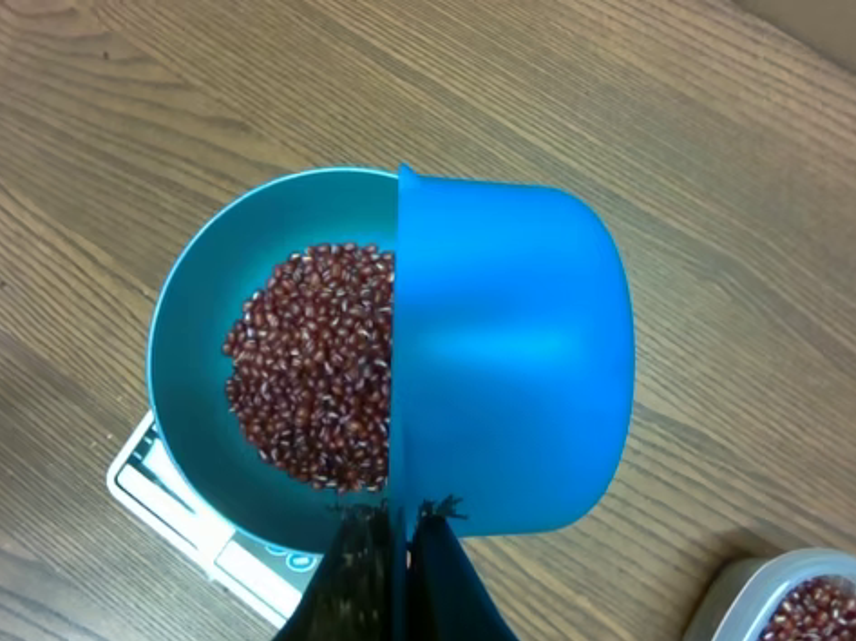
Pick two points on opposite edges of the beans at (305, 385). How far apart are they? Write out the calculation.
Physical size ≈ 11.9 cm
Edges: (303, 481), (310, 248)
Size in pixels = √((310 − 303)² + (481 − 248)²) = 233 px
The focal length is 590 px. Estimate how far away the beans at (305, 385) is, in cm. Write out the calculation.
Depth = focal length × physical size / size in pixels = 590 × 11.9 / 233 = 30.1 cm
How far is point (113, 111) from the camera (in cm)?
37.5
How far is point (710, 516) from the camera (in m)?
0.338
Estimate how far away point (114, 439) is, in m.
0.346
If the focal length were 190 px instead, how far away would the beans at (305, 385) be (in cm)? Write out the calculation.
Depth = focal length × physical size / size in pixels = 190 × 11.9 / 233 = 9.7 cm
